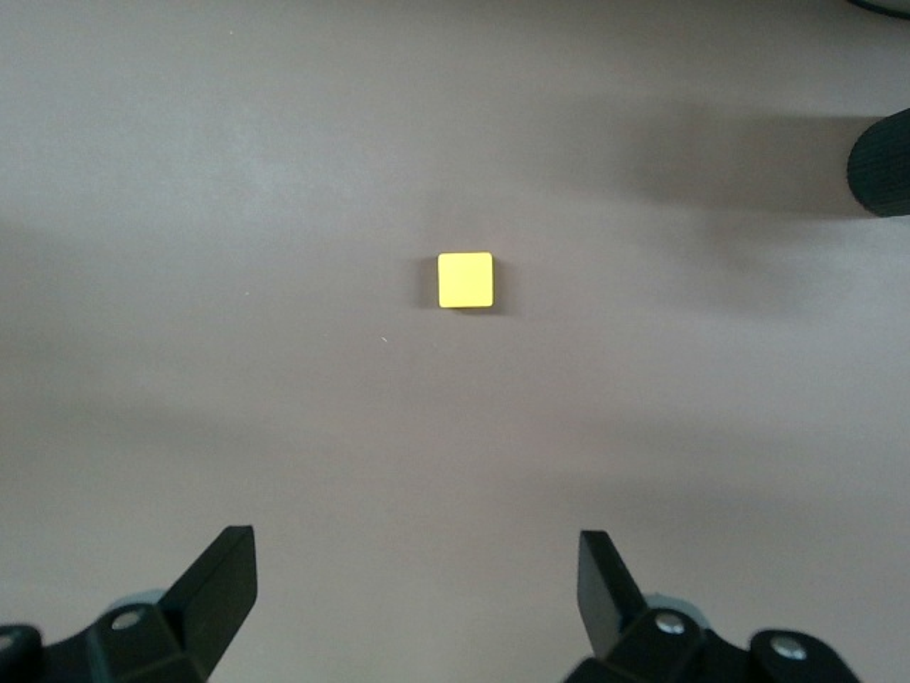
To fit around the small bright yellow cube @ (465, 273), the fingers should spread two inches.
